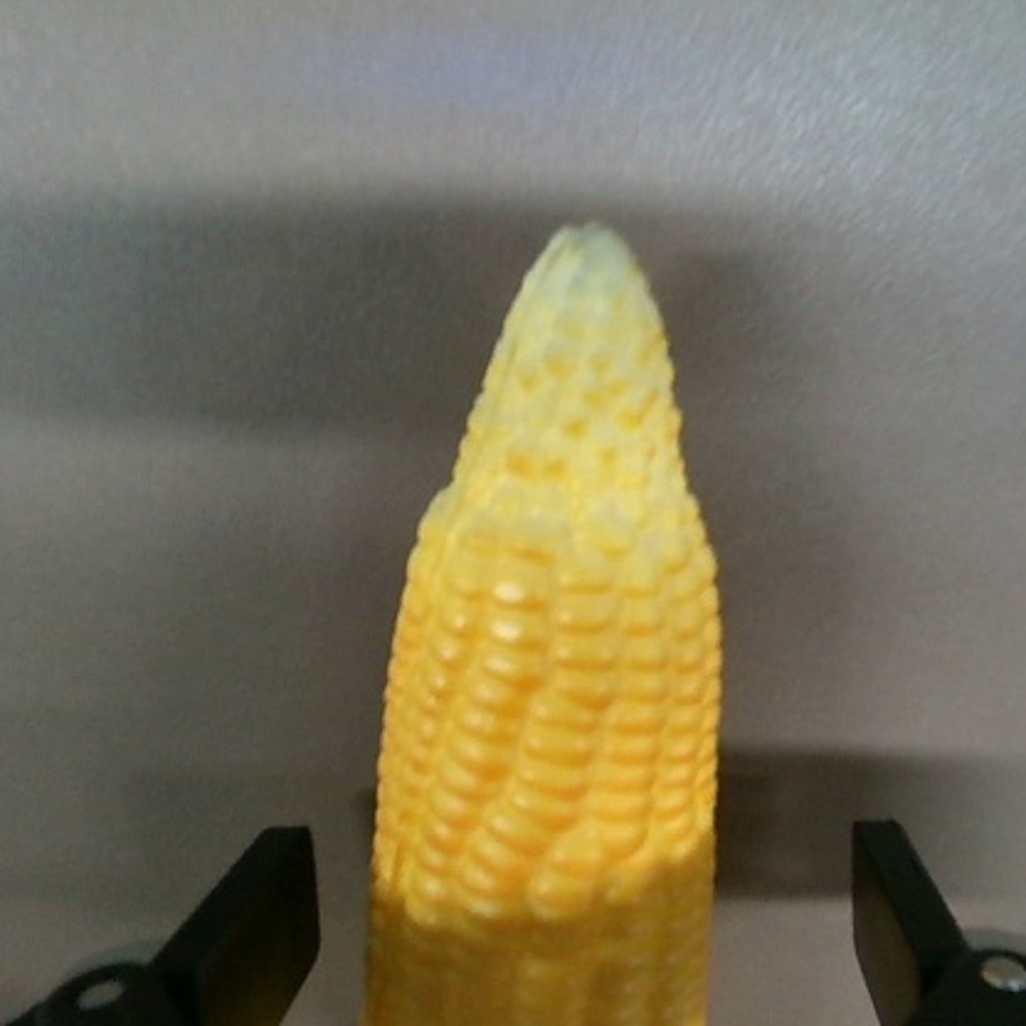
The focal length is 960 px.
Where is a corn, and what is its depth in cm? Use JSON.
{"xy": [558, 709], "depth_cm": 10.6}
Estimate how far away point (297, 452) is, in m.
0.135
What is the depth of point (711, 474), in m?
0.136
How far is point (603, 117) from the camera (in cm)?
12.3
